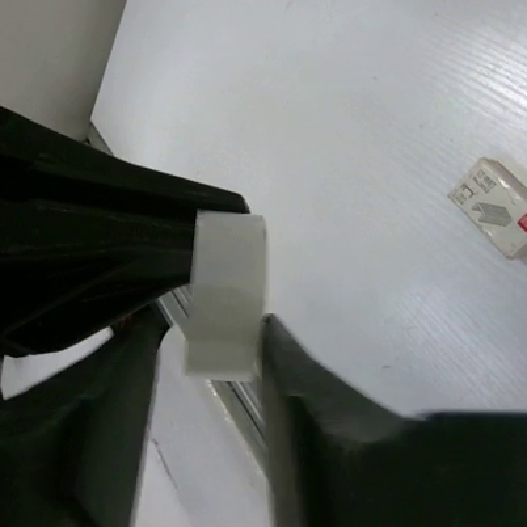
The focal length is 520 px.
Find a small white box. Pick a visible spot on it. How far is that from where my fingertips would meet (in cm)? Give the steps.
Where the fingertips would meet: at (206, 323), depth ≈ 14.9 cm
Small white box: at (501, 207), depth ≈ 28.9 cm
Forward = object depth - fingertip depth = 28.9 - 14.9 = 14.0 cm
Right of the fingertips ≈ 16.1 cm
Down from the fingertips ≈ -4.7 cm
Distance = √(forward² + right² + down²) = √(14.0² + 16.1² + (-4.7)²) = 21.8 cm
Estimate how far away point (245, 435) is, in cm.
47.9
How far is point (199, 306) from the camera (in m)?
0.133
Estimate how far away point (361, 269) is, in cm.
38.1
